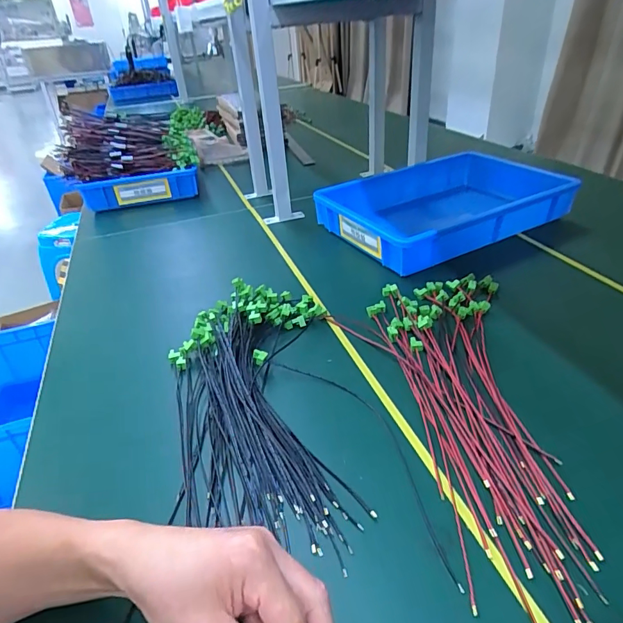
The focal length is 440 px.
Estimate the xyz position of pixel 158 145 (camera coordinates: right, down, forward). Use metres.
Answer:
(-0.357, -0.387, 1.033)

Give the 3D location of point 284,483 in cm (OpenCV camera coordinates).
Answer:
(-2.6, 16.4, 42.1)

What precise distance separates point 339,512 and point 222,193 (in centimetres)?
83.2

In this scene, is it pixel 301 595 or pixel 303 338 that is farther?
pixel 303 338

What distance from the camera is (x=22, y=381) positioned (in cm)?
110.2

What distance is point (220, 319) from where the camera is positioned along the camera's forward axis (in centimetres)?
61.5

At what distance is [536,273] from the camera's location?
0.695m

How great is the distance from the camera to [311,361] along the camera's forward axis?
56.2 cm

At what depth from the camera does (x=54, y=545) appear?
30.0cm

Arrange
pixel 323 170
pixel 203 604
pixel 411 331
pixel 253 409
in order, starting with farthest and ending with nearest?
pixel 323 170
pixel 411 331
pixel 253 409
pixel 203 604

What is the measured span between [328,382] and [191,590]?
30.0 centimetres

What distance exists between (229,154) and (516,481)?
1112 mm

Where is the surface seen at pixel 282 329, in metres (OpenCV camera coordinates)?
(-0.041, 0.026, 0.620)

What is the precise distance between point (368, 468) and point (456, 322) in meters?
0.265

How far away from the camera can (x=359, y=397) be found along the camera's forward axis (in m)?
0.517

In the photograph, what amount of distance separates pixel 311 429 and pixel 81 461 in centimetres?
65.1

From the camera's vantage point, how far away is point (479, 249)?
2.601 ft

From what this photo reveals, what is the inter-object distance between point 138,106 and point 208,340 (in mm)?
1909

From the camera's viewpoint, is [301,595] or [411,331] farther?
[411,331]

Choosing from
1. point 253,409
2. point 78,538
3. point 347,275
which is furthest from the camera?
point 347,275

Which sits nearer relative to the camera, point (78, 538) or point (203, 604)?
point (203, 604)

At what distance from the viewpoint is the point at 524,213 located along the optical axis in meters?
0.784

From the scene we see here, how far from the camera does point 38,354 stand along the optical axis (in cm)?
108.8
